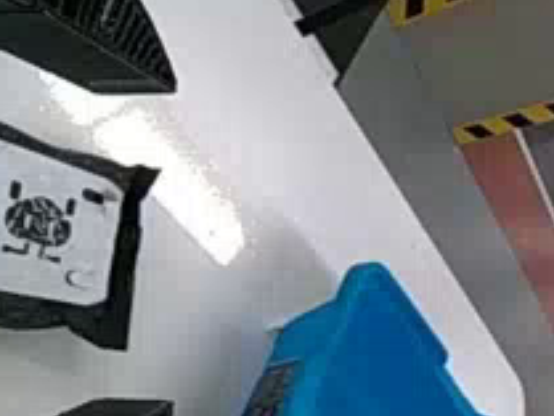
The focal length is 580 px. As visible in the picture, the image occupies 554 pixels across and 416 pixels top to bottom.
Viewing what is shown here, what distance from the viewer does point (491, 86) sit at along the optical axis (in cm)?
233.5

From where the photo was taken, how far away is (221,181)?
371 millimetres

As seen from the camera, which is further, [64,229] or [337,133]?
[337,133]

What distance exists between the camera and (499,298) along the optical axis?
9.057ft

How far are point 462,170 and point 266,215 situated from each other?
2.396 meters

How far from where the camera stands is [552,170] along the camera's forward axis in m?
3.940

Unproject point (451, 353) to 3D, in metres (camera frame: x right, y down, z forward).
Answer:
(0.180, 0.150, 0.563)

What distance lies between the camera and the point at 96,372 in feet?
0.932

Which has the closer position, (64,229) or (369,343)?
(64,229)

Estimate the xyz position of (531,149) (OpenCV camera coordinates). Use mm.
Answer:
(1694, -397, 3633)

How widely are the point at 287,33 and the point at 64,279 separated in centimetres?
28.1

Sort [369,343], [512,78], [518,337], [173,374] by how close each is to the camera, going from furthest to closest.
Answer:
[518,337] → [512,78] → [369,343] → [173,374]

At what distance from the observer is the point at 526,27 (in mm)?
2108

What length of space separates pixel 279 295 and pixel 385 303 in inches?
2.93

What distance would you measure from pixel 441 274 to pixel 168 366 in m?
0.347

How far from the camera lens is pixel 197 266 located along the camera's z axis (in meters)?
0.342

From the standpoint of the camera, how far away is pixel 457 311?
0.591m

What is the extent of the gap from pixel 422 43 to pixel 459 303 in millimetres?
1951

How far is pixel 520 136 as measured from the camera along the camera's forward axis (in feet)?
11.349

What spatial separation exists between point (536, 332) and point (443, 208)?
4.274 feet

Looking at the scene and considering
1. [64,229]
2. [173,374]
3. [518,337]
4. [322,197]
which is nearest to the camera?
[64,229]

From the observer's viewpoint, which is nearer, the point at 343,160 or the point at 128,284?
the point at 128,284

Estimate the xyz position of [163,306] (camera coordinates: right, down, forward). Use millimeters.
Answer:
(-59, 53, 319)
